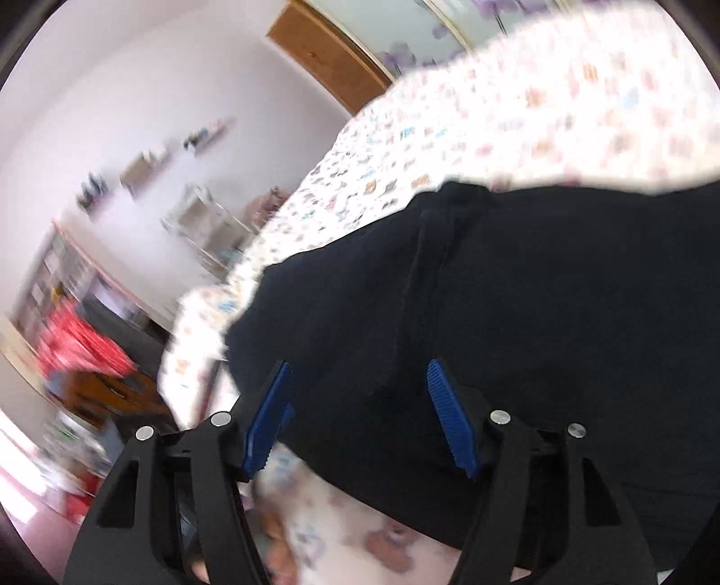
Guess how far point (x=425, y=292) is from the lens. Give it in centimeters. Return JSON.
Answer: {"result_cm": 17.3}
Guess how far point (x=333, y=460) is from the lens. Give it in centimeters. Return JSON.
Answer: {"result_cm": 15.6}
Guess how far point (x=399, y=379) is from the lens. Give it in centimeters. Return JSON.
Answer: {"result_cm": 16.1}
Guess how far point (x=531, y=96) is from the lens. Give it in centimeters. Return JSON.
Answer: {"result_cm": 26.2}
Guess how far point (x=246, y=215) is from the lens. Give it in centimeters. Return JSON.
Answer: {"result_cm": 212.2}
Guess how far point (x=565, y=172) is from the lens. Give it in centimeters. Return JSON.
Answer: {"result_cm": 16.8}
